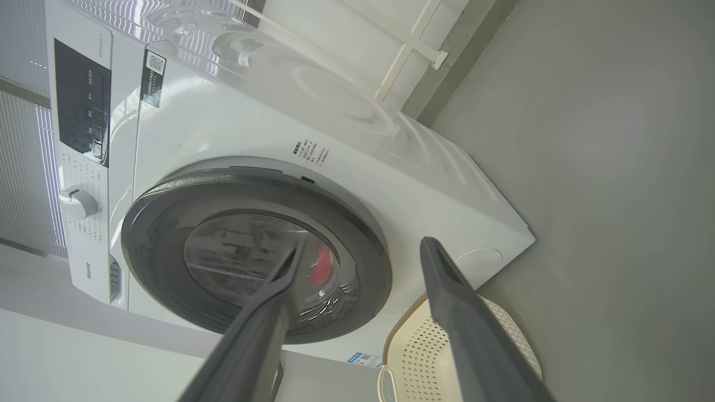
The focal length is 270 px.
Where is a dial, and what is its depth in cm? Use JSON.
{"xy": [77, 202], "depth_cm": 42.3}
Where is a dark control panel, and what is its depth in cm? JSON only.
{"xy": [81, 101], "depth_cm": 35.0}
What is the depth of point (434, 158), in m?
0.593
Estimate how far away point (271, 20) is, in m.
1.139
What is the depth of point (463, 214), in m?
0.473
